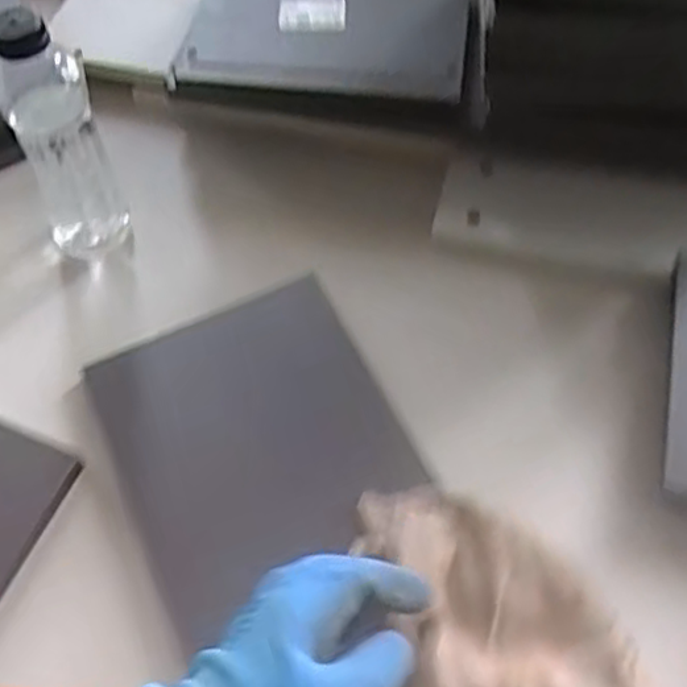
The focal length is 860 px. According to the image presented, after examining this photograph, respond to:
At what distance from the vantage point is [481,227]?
749 mm

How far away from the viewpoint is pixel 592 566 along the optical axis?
606mm

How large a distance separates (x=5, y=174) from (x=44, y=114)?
190 millimetres

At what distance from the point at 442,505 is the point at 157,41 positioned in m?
0.723

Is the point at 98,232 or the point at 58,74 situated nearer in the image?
the point at 58,74

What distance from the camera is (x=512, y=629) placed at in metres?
0.565

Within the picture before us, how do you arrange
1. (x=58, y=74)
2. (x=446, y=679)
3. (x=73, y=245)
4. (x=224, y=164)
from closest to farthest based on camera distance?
(x=446, y=679)
(x=58, y=74)
(x=73, y=245)
(x=224, y=164)

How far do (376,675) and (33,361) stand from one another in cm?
38.8

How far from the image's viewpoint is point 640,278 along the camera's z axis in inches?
28.40

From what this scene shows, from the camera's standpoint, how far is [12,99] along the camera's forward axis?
2.131ft

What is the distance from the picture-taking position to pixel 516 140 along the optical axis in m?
0.749

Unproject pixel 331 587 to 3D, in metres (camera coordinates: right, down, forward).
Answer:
(-0.006, 0.126, 0.452)

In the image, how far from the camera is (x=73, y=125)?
64.3 cm

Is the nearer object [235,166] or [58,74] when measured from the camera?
[58,74]

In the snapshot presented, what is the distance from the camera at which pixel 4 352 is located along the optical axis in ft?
2.278

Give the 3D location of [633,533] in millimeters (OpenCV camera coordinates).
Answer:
(202, 132, 620)

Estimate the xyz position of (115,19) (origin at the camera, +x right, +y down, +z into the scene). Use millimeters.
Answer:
(-268, -382, 983)

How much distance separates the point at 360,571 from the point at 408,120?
46.3 cm

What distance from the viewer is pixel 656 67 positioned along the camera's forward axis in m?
0.702

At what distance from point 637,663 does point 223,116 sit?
56.6 cm

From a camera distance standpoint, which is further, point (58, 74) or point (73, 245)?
point (73, 245)

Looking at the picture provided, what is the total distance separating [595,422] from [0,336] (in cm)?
48.7

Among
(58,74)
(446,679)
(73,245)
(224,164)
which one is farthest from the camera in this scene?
(224,164)
